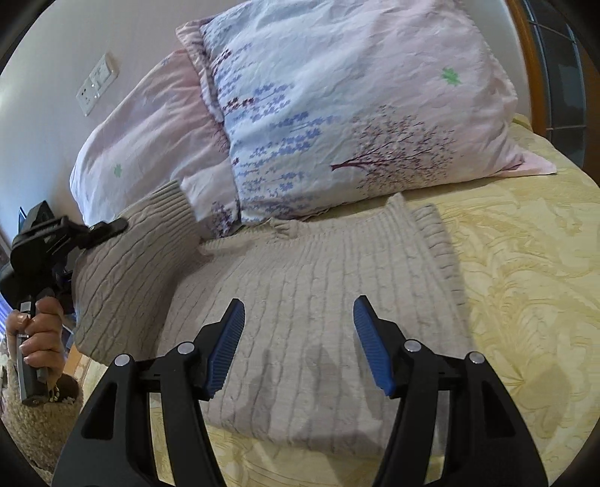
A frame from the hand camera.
point (304, 133) distance from lens (cm) = 23.3
point (280, 166) distance from viewpoint (cm) = 26.2
range to point (393, 184) (cm) = 24.1
camera range to point (295, 149) (cm) = 24.6
